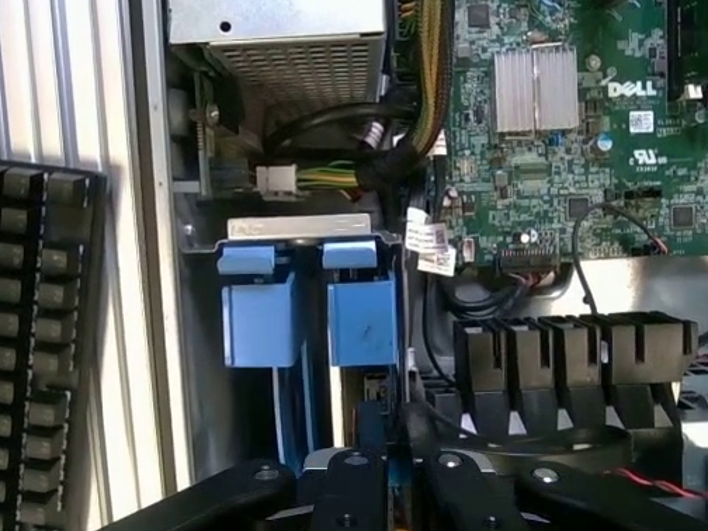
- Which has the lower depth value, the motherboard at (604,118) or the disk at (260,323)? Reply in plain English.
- Should be the disk.
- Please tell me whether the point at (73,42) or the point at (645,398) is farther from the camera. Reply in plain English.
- Probably the point at (73,42).
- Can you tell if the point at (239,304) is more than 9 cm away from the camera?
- Yes
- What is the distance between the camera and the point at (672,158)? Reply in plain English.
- About 30.5 cm.
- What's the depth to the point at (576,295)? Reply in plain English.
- About 32.1 cm from the camera.
